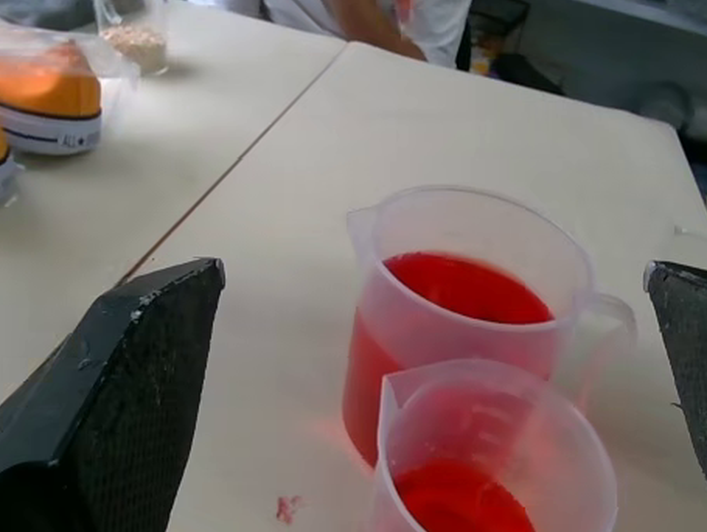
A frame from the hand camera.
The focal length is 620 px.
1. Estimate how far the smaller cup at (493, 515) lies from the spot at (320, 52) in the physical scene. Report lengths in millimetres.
565
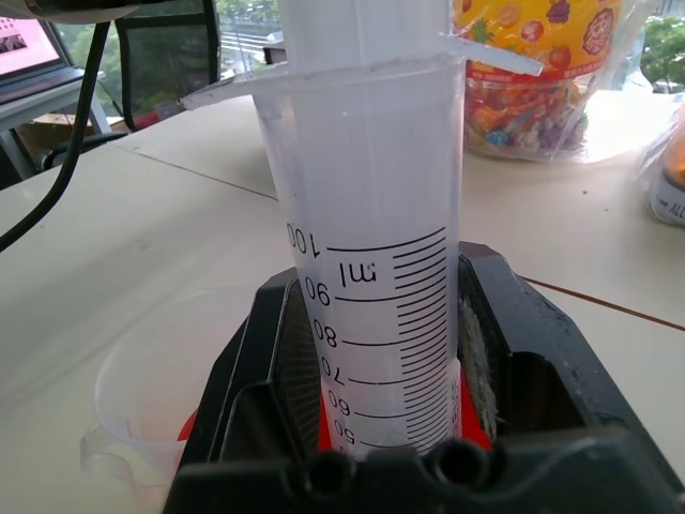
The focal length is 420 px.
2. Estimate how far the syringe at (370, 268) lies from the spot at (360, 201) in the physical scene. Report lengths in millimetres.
12
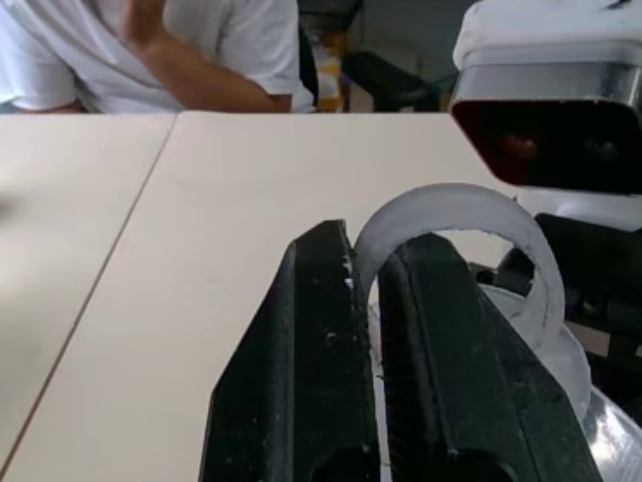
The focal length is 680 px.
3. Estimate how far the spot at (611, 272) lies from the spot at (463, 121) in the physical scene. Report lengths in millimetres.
54
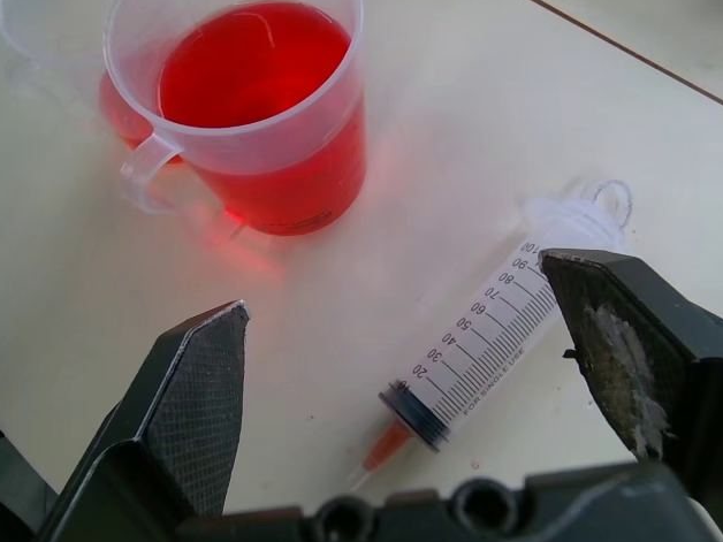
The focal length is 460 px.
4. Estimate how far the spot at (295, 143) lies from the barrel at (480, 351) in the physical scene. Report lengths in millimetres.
127
